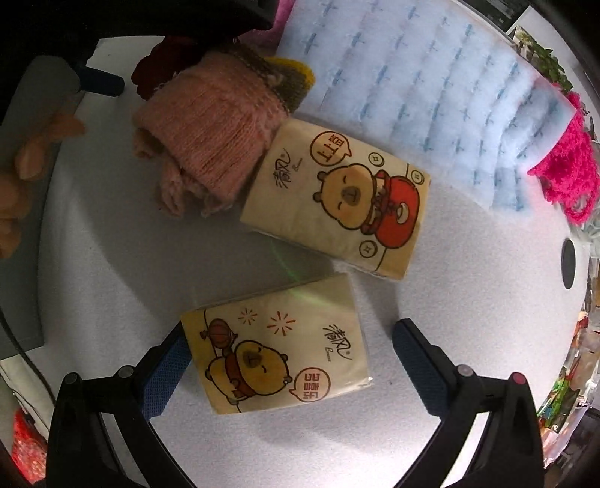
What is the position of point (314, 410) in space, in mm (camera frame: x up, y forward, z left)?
(-85, 106, -11)

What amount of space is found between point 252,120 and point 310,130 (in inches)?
1.05

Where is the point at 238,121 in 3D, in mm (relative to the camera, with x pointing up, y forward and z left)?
(48, 72, 20)

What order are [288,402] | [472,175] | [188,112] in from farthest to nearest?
[472,175] → [288,402] → [188,112]

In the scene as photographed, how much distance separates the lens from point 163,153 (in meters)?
0.07

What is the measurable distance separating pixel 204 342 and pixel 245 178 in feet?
0.23

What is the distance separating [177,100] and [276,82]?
39 mm

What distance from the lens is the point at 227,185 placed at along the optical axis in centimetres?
8.4

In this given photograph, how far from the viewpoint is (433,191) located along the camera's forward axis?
11.0 centimetres

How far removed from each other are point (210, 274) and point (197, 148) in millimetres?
62

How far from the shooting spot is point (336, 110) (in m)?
0.11

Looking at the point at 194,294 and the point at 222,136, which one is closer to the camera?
the point at 222,136

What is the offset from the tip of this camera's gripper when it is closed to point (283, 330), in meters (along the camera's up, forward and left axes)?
(0.007, -0.041, 0.005)

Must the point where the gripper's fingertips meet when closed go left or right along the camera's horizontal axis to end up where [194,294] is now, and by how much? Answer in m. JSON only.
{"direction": "left", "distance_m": 0.052}

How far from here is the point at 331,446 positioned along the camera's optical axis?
0.344ft

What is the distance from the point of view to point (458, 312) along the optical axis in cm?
10.8

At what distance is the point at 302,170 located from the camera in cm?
8.9

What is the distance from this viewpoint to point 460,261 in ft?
0.36

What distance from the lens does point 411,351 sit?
0.08 metres

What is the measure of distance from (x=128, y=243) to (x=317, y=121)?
0.424 feet

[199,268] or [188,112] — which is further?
[199,268]

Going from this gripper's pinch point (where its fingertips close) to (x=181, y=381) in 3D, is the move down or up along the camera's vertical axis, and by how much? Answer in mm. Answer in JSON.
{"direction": "down", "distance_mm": 36}

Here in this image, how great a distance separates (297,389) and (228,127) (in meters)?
0.11

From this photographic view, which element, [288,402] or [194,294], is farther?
[194,294]

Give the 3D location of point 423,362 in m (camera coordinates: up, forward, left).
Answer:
(-0.041, 0.072, -0.050)

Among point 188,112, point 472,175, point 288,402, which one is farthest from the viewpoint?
point 472,175

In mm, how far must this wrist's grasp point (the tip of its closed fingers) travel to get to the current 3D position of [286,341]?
42
